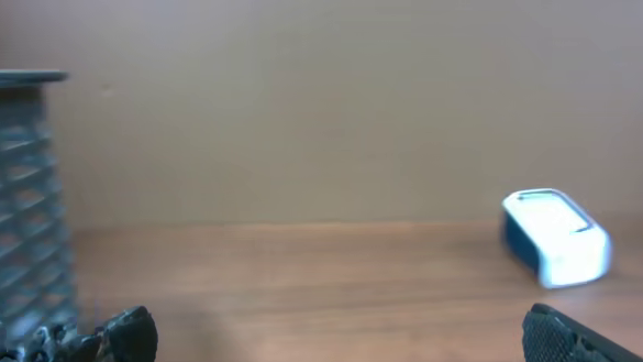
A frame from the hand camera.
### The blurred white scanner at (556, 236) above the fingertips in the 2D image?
Yes.

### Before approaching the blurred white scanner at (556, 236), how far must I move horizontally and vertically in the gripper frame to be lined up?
Shift 27.1 cm to the right and 16.7 cm down.

